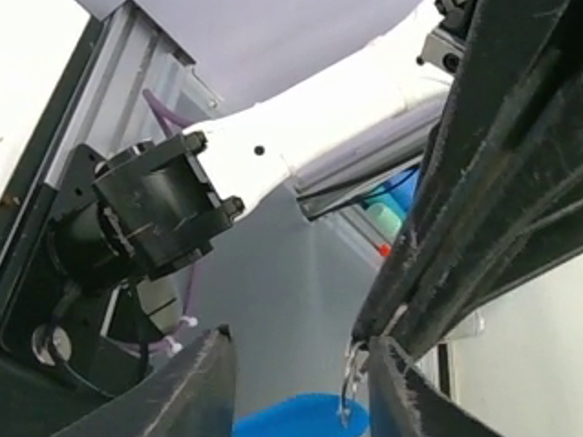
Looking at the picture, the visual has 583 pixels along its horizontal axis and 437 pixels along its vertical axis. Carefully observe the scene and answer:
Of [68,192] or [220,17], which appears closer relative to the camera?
[68,192]

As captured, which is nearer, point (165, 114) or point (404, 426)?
point (404, 426)

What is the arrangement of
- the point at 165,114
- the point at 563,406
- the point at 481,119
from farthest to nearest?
the point at 563,406 → the point at 165,114 → the point at 481,119

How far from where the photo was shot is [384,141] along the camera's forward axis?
31.30 inches

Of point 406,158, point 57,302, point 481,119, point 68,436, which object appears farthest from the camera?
point 406,158

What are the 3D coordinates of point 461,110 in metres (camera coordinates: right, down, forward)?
(0.035, -0.022, 0.146)

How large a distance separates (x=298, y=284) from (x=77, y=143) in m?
0.29

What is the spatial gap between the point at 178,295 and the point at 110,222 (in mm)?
154

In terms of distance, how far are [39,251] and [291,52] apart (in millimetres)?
359

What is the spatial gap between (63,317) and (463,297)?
413mm

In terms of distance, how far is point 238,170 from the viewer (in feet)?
1.50

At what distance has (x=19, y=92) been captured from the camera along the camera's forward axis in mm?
574

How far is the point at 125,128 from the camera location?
25.78 inches

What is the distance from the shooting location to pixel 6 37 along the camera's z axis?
0.59 meters

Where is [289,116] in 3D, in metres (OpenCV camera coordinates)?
(-0.001, -0.064, 0.461)

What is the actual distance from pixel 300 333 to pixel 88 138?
291 millimetres

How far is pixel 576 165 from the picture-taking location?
0.14 m

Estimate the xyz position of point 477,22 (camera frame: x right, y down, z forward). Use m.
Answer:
(0.037, -0.039, 0.145)

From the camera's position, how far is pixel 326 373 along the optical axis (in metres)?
0.75

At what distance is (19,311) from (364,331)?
15.19 inches

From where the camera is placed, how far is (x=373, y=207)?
1006 millimetres

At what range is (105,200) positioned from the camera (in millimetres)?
458

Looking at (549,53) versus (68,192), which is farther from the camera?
(68,192)
